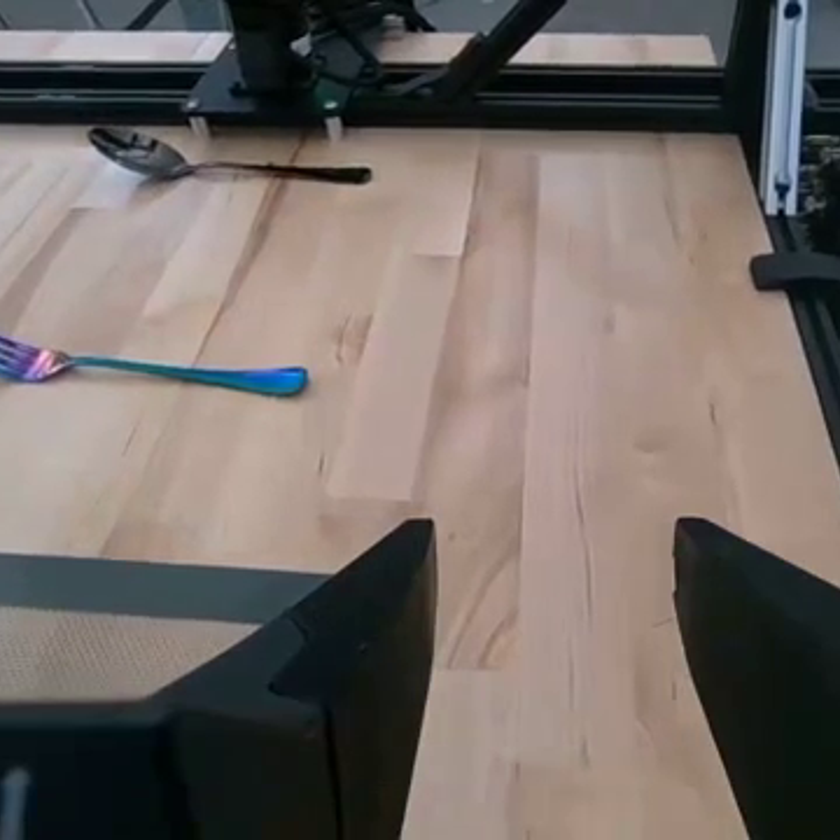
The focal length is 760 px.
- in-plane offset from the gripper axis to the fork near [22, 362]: 10.6 in left / 2.0 in down
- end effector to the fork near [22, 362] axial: 11.8 in
